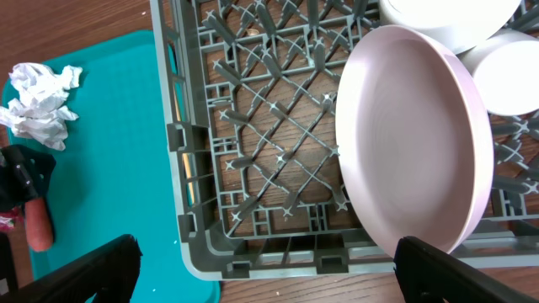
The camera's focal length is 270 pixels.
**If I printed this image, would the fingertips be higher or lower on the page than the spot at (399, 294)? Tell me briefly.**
In the image, the fingertips appear higher than the spot at (399, 294).

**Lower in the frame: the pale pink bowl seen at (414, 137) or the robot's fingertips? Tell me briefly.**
In the frame, the robot's fingertips appear lower than the pale pink bowl seen at (414, 137).

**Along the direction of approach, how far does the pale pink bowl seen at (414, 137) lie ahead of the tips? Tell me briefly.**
Approx. 5.1 inches.

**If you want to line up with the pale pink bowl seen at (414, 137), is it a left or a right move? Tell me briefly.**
Hmm, right.

